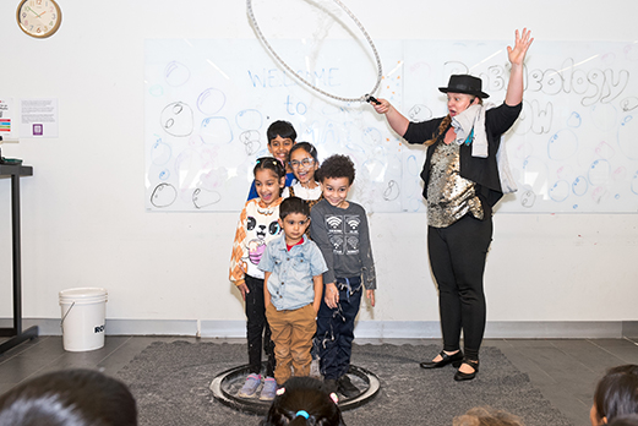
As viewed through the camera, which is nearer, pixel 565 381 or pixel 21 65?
pixel 565 381

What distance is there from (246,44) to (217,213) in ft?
3.78

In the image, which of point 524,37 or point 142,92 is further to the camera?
point 142,92

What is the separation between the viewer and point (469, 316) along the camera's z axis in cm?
287

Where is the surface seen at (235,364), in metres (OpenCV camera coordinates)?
(-0.48, 0.86, 3.07)

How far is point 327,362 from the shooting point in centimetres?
247

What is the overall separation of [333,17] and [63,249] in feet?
7.95

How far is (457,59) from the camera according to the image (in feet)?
11.8

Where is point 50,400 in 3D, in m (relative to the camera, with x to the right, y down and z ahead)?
(-0.28, 0.20, 0.57)

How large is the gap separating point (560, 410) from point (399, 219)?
158 centimetres

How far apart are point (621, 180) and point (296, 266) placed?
2555 mm

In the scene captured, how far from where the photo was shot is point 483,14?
11.7 ft

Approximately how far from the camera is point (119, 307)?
3.69 metres

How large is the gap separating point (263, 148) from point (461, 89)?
1.41 m

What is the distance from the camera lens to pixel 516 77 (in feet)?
8.56

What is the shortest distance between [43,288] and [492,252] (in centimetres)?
309

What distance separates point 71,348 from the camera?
3.35 metres

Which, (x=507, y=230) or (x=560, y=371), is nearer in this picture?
(x=560, y=371)

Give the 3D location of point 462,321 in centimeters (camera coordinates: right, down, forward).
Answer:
(80, 60, 297)

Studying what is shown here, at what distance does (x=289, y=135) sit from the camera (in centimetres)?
280

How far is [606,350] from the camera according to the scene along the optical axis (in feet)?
11.0
